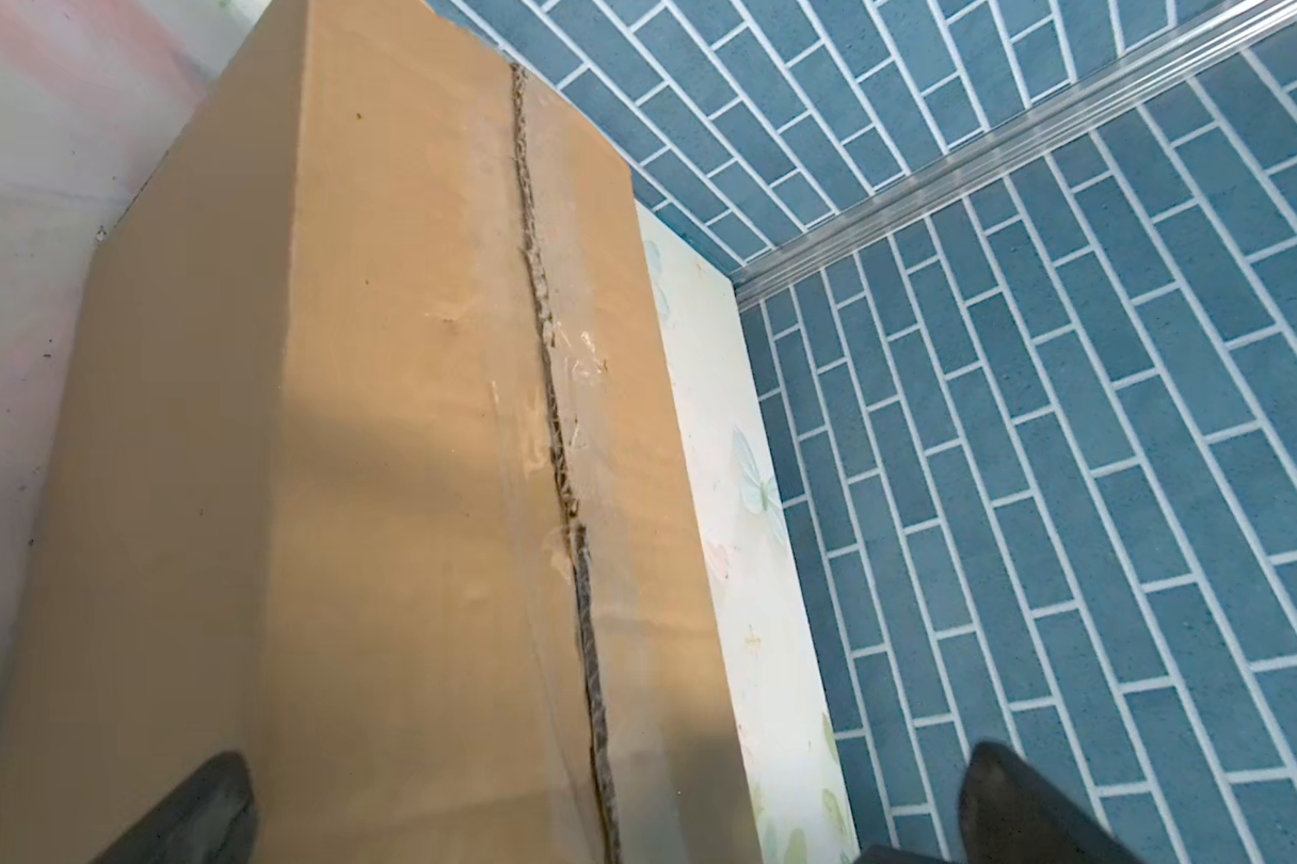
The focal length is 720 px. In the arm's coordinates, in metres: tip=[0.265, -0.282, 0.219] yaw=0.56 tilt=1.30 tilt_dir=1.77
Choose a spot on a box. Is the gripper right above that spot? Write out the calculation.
Box: at (369, 532)
Spot straight below the gripper: (387, 816)
Gap right in the image ≈ -0.012 m
Gap up in the image ≈ 0.041 m
Image right, in the arm's axes = (cos(yaw), sin(yaw)) = (cos(0.56), sin(0.56)) = (0.847, 0.531)
Image up, in the arm's axes = (-sin(yaw), cos(yaw)) = (-0.531, 0.847)
Move = gap right * image right + gap up * image up = -0.012 * (0.847, 0.531) + 0.041 * (-0.531, 0.847) = (-0.032, 0.028) m
Target = tip + move = (0.265, -0.282) + (-0.032, 0.028) = (0.233, -0.254) m
Length of the move = sqrt((-0.032)^2 + 0.028^2) = 0.043 m
Lined up (within 0.02 m)? 0.043 >= 0.02, so no
